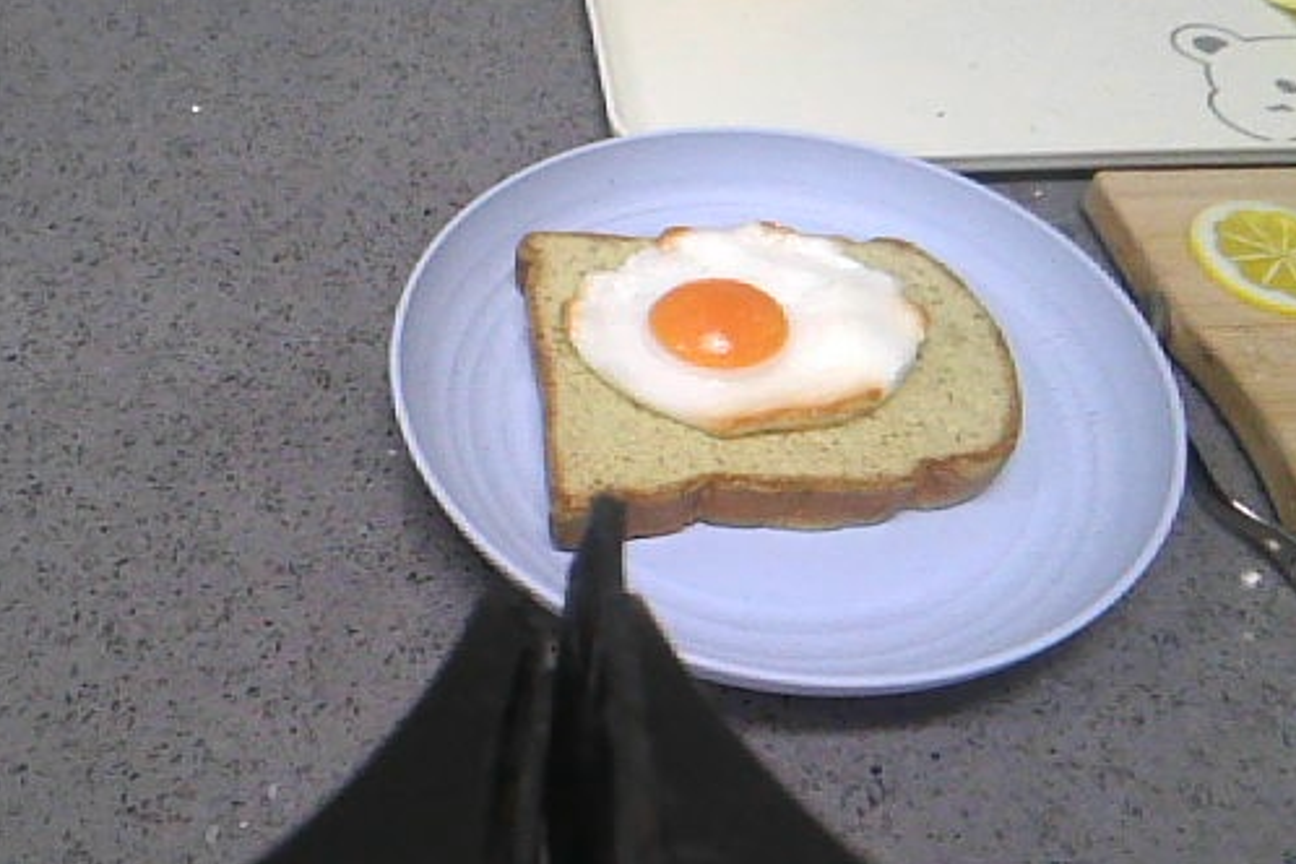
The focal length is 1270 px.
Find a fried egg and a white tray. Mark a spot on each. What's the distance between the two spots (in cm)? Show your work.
Fried egg: at (756, 326), depth ≈ 37.0 cm
White tray: at (1008, 9), depth ≈ 57.8 cm
Gap across the image ≈ 21.0 cm
Depth gap = 57.8 − 37.0 = 20.8 cm
Total distance = √(gap across the image² + depth gap²) = √(21.0² + 20.8²) = 29.6 cm
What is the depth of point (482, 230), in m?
0.413
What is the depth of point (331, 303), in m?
0.424
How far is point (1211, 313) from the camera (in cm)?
41.2
